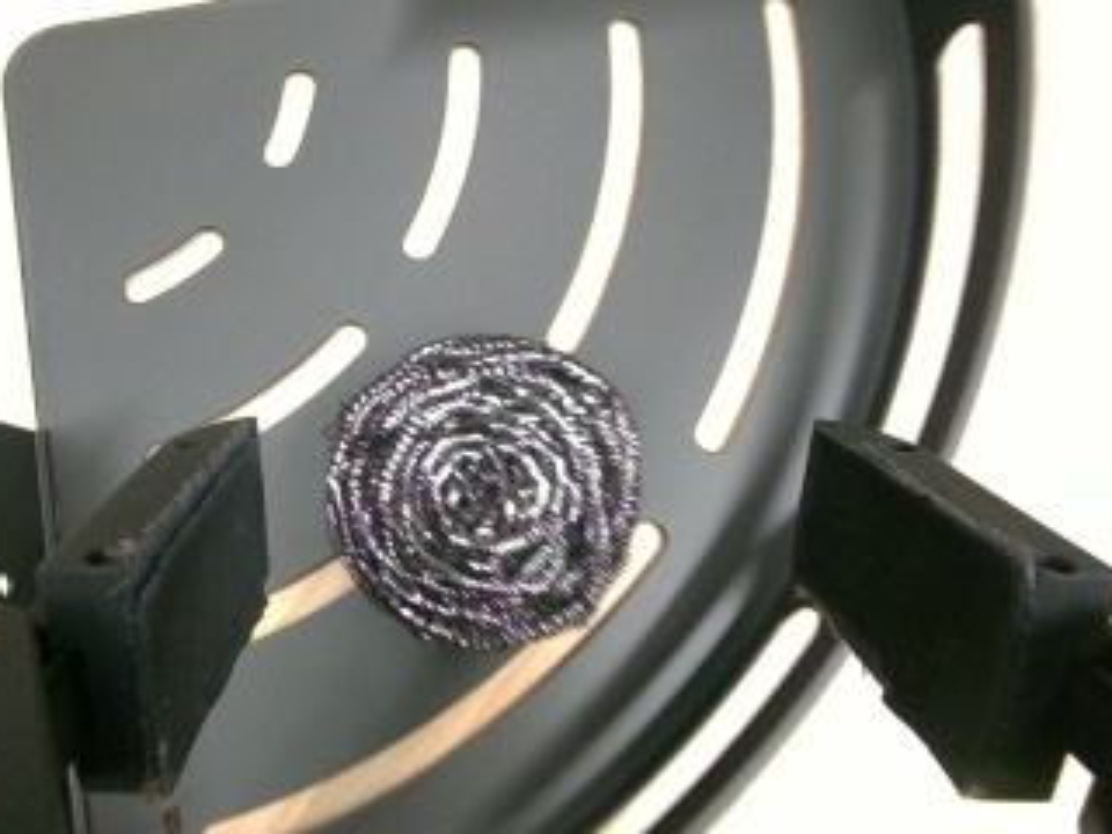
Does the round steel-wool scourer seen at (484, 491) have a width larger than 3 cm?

yes

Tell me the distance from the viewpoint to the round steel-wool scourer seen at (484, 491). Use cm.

12.9 cm

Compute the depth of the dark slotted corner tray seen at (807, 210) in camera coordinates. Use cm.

18.4 cm

